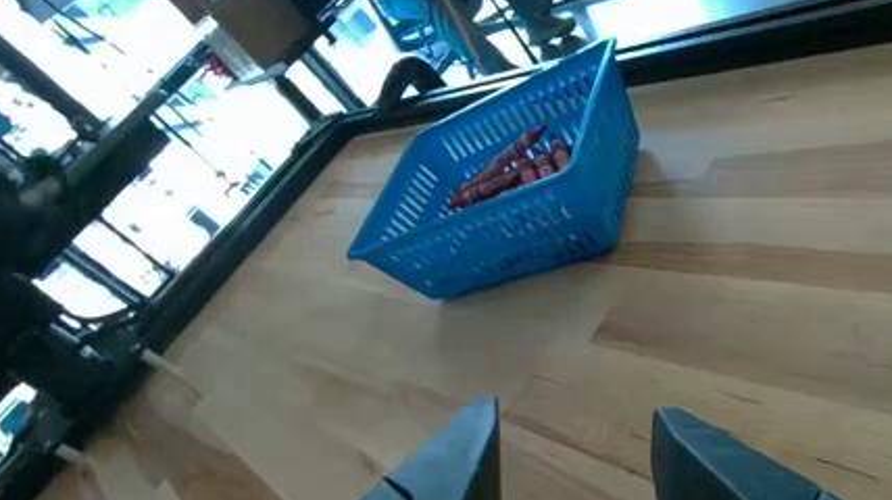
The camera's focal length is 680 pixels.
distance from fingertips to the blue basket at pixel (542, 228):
22.0 cm.
